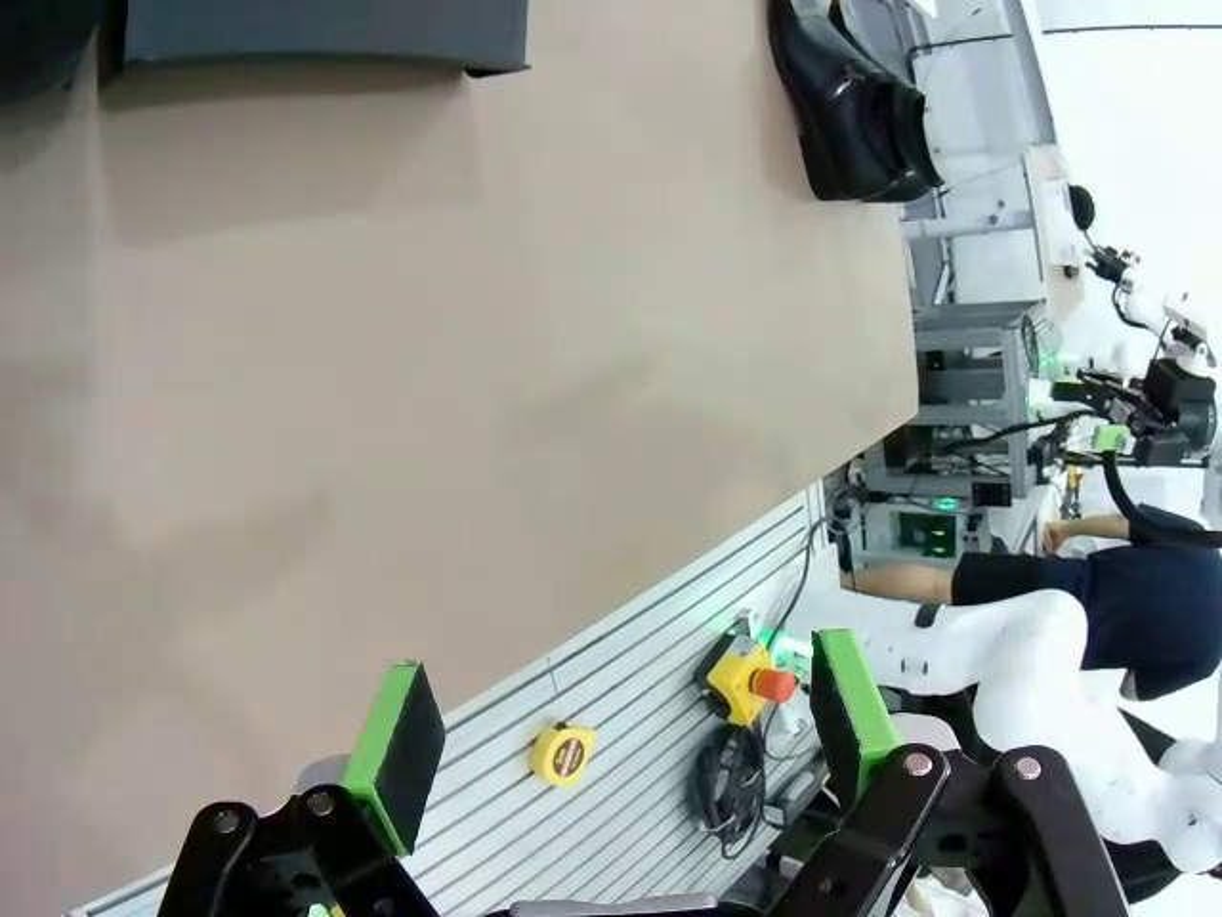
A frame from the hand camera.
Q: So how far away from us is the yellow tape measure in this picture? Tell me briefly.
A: 622 millimeters.
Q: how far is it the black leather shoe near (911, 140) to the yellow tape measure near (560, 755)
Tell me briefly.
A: It's about 719 millimeters.
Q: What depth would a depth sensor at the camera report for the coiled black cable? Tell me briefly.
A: I'd say 818 millimeters.
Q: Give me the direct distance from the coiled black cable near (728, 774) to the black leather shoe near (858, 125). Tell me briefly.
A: roughly 768 millimeters
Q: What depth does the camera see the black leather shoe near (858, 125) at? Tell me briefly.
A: Maybe 607 millimeters.
